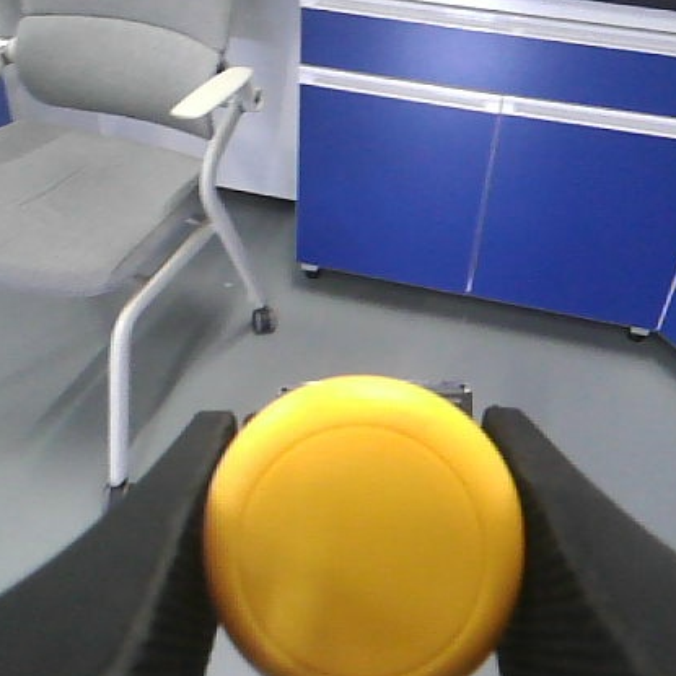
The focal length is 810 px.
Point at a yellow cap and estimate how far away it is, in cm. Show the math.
Pixel: (364, 546)
Edges: (206, 531), (522, 531)
Size in the image = 522 − 206 = 316 px
True size ≈ 3.6 cm
Depth = focal length × true size ÷ size in the image = 810 × 3.6 ÷ 316 = 9.2 cm
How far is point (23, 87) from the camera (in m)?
1.529
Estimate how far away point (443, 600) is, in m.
0.089
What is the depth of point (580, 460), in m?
1.503
